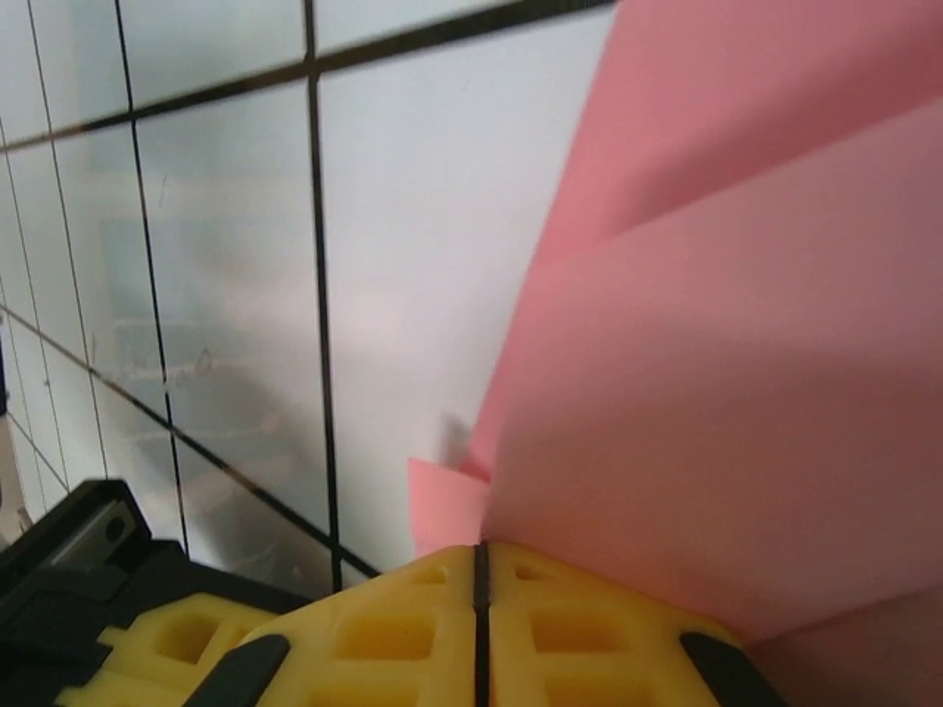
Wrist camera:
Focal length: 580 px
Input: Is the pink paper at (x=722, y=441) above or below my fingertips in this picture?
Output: above
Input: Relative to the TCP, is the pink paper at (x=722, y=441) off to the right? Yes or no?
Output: yes
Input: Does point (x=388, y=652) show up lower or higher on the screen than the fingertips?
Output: lower
